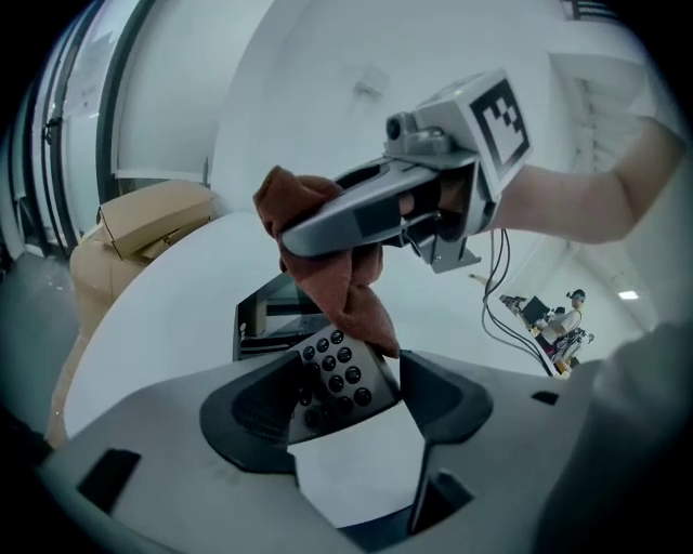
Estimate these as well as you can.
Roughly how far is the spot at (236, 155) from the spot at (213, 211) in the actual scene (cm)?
It's about 17.0 centimetres.
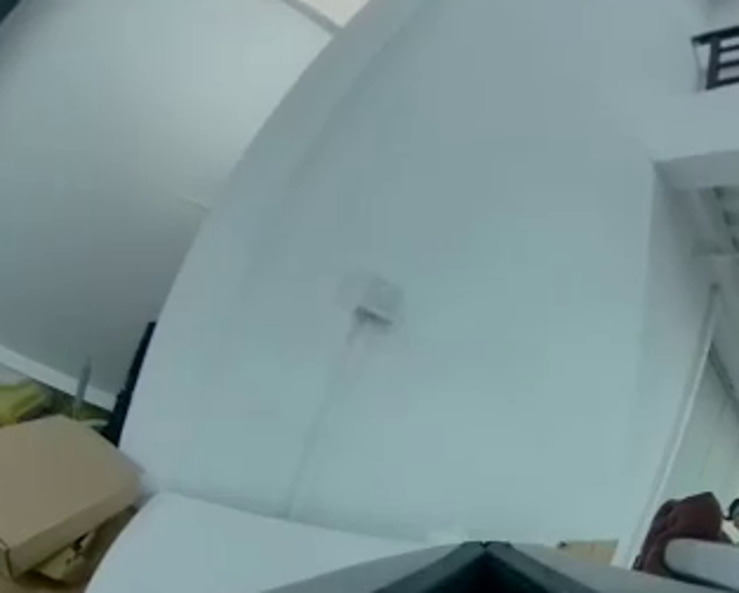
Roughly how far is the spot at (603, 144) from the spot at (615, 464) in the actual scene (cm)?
It's about 131.6 centimetres.
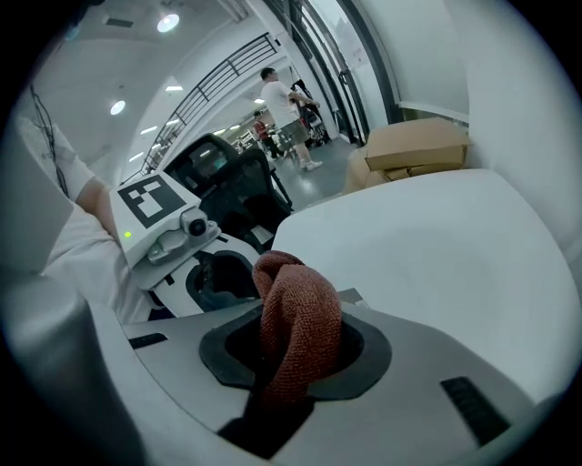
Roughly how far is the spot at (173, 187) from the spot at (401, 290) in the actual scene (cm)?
It's about 29.9 centimetres.
